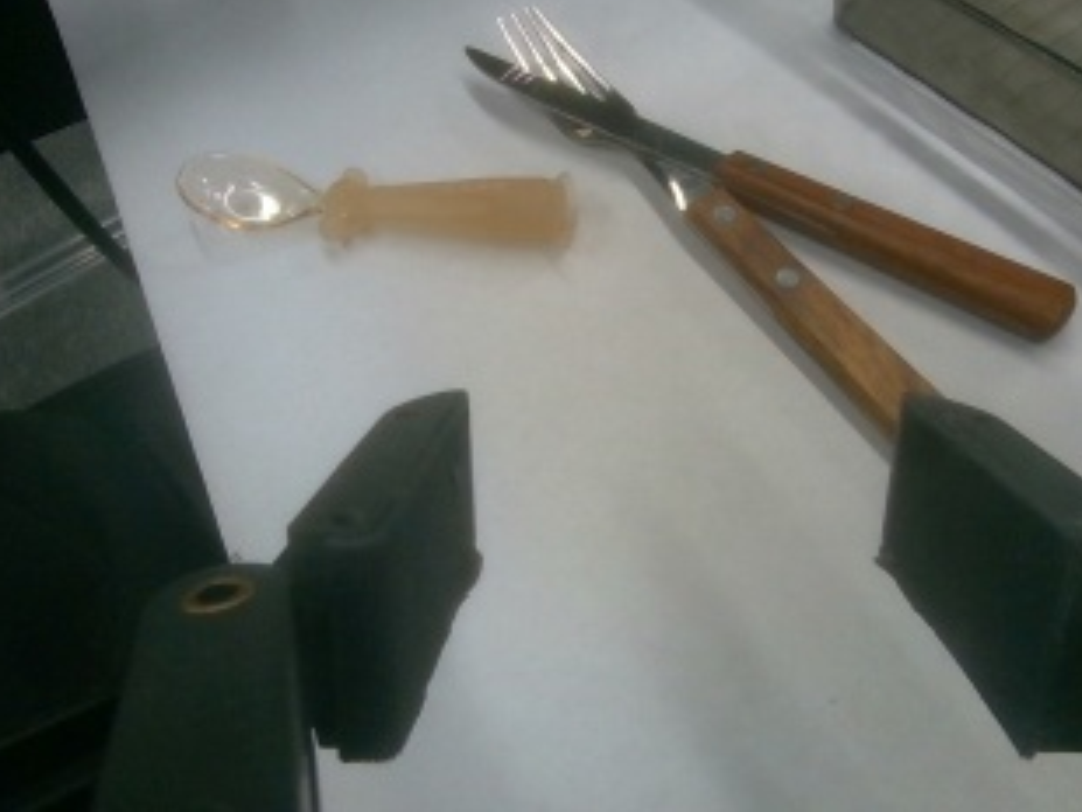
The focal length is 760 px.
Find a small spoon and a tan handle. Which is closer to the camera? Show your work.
Small spoon: pixel (512, 208), depth ~ 21.8 cm
Tan handle: pixel (975, 278), depth ~ 18.6 cm
Depths: 18.6 < 21.8
Closer: tan handle
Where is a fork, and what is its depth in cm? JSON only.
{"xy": [856, 358], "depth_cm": 18.1}
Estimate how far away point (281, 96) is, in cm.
28.2
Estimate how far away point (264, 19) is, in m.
0.308
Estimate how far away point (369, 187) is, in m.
0.239
